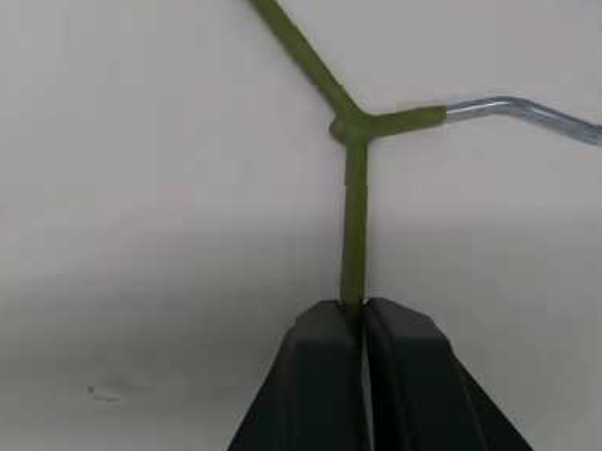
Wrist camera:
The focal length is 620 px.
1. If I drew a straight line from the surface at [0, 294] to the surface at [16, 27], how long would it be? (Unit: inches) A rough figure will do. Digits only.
2
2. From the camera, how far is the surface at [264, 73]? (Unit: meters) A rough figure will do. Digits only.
0.11
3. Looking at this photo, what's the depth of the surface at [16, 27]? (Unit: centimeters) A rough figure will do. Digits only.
11
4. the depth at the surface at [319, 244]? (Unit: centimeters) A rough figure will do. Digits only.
10
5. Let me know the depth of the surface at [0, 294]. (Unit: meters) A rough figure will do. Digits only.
0.09
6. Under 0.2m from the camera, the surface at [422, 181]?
yes
